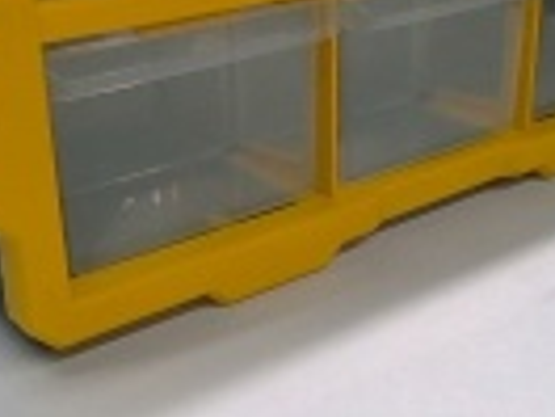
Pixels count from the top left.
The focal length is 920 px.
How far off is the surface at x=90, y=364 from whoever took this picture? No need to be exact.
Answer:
approximately 31cm
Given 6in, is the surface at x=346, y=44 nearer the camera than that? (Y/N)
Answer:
N
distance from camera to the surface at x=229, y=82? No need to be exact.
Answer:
approximately 33cm
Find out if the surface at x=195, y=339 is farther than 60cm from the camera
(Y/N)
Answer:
N
